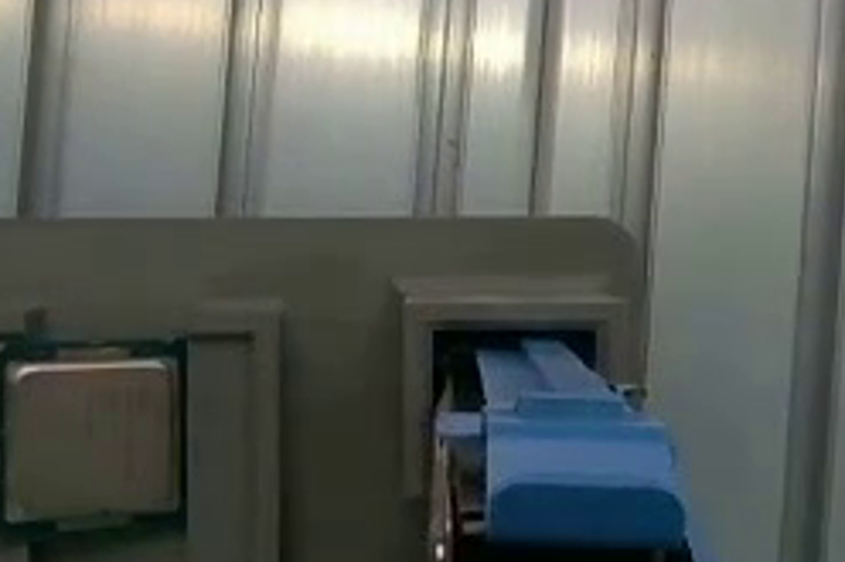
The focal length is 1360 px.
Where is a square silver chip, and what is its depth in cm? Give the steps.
Location: (90, 413)
Endpoints: (5, 439), (178, 439)
Apparent size = 178 - 5 = 173 px
Actual size ≈ 3.2 cm
Depth = focal length × actual size / apparent size = 1360 × 3.2 / 173 = 25.2 cm
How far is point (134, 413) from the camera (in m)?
0.256
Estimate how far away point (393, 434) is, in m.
0.264
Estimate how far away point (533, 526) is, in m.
0.121
